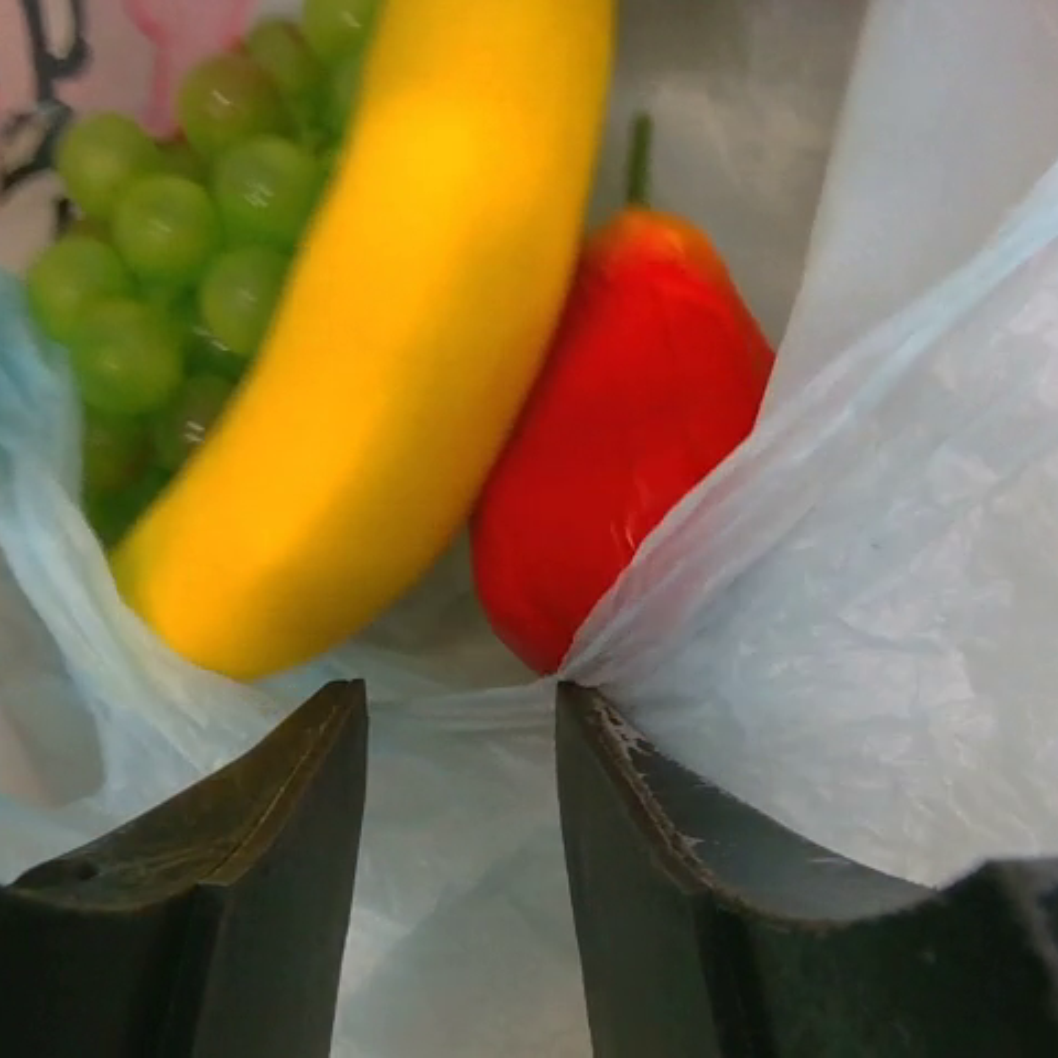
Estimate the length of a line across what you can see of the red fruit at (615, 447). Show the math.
Physical size ≈ 2.6 cm
Edges: (525, 409), (697, 482)
Size in the image = √((697 - 525)² + (482 - 409)²) = 187 px
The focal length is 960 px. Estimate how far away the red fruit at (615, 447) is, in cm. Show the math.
Depth = focal length · physical size / size in the image = 960 · 2.6 / 187 = 13.3 cm
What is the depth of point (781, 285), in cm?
16.6
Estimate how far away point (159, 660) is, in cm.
13.6
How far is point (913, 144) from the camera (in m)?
0.130
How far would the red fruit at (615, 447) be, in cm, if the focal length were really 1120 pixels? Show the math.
Depth = focal length · physical size / size in the image = 1120 · 2.6 / 187 = 15.6 cm
